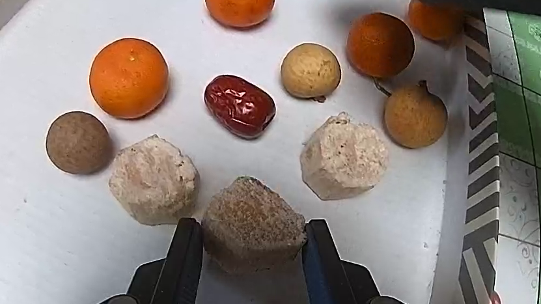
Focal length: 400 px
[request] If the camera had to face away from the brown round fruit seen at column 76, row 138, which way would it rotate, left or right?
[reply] right
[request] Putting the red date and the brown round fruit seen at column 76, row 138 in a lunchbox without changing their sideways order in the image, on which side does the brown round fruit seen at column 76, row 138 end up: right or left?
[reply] left
